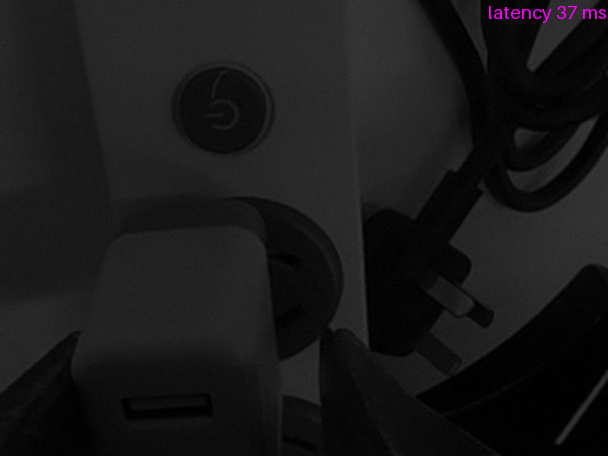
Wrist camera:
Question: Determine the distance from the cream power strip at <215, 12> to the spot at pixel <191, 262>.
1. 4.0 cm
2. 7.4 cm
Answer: 1

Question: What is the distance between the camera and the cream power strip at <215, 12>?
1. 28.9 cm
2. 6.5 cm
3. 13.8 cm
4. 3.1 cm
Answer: 3

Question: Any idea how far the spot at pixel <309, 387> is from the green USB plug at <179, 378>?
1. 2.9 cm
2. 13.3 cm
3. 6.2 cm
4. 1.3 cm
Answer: 3

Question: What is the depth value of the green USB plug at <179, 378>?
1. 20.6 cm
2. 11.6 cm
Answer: 2

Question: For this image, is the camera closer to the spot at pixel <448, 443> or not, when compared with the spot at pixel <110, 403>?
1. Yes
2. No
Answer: 1

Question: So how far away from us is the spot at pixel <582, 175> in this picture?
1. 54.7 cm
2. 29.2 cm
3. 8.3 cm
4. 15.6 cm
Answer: 2

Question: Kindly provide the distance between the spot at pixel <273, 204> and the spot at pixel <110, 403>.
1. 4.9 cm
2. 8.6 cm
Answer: 1

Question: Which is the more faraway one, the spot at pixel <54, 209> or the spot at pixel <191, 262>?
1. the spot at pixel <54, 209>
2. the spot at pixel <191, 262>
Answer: 1

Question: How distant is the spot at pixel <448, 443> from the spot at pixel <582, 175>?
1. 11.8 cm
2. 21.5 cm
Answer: 2

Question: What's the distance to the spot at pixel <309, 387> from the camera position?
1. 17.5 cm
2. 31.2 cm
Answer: 1

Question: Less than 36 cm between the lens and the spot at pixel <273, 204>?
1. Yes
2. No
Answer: 1

